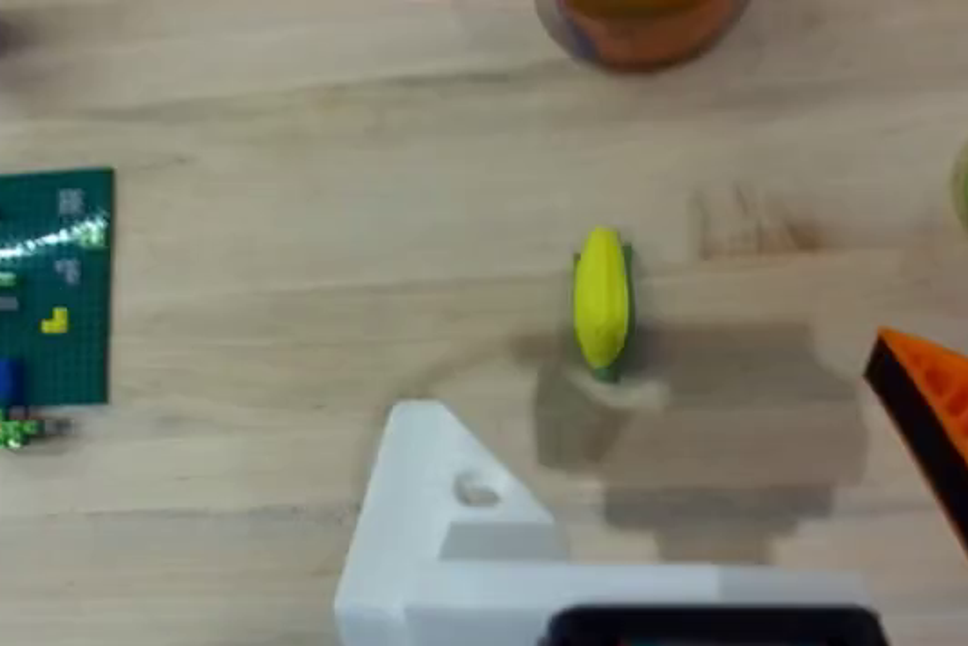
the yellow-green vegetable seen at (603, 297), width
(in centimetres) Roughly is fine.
Best guess: 4cm.

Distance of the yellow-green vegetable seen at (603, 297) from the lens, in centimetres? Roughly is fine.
Looks like 37cm.

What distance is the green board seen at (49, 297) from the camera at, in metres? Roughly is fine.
Looks like 0.45m.

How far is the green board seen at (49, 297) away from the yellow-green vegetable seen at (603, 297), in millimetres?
About 377mm.

